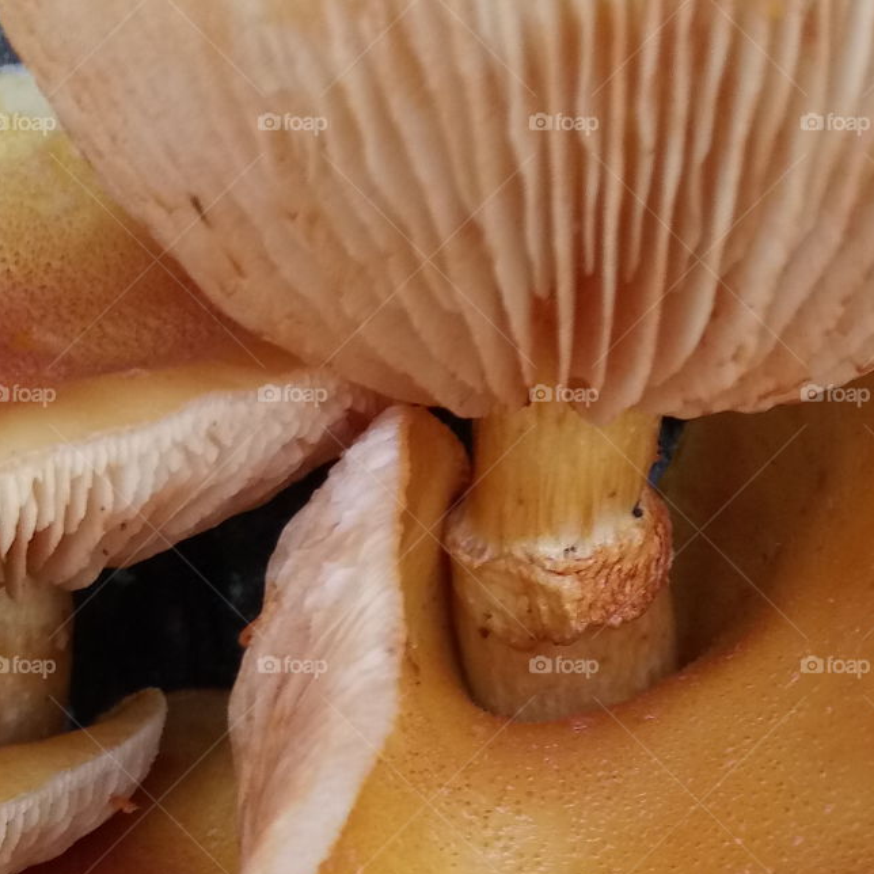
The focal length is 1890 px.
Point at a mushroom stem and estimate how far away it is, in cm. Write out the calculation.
Pixel: (562, 562)
Edges: (559, 715), (562, 402)
Span in the image = √((562 - 559)² + (715 - 402)²) = 313 px
Real span ≈ 2.5 cm
Distance from the camera = focal length · real span / span in the image = 1890 · 2.5 / 313 = 15.1 cm
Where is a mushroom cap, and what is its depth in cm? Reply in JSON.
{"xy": [669, 847], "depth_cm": 14.3}
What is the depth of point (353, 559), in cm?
13.7
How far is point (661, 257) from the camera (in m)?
0.121
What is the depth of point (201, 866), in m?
0.163
